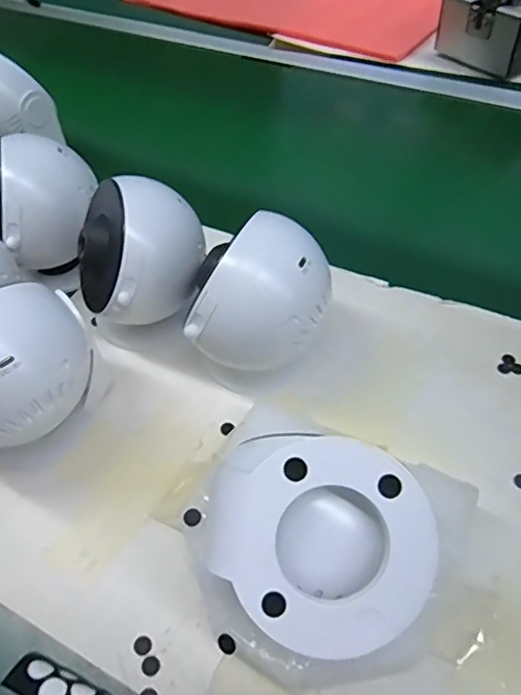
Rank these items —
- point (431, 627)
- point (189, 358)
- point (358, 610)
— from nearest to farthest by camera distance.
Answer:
point (358, 610)
point (431, 627)
point (189, 358)

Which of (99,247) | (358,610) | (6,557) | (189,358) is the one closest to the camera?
(358,610)

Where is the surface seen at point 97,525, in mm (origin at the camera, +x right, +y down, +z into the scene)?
(-105, 114, 354)

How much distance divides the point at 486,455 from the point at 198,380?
8.28 inches

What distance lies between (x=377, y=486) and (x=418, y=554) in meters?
0.031

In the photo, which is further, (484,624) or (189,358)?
(189,358)

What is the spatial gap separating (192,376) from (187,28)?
689mm

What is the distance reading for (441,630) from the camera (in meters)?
0.303

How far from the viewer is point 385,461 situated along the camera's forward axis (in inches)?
9.15

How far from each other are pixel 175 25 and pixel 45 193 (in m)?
0.596

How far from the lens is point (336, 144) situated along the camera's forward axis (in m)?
1.187

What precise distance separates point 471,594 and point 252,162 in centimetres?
111.5

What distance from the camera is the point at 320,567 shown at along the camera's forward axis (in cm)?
24.4

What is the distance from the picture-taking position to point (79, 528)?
35.3 cm

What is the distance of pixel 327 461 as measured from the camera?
0.760 feet

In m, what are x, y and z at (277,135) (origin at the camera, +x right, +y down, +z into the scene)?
(0.038, -0.475, 1.229)

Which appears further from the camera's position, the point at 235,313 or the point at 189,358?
the point at 189,358

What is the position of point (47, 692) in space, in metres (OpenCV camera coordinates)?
(-0.077, 0.124, 0.200)

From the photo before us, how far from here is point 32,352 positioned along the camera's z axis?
316 mm

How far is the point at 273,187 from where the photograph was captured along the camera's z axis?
49.66 inches

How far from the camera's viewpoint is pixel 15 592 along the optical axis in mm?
330

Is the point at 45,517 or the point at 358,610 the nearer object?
the point at 358,610

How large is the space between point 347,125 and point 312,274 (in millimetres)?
936
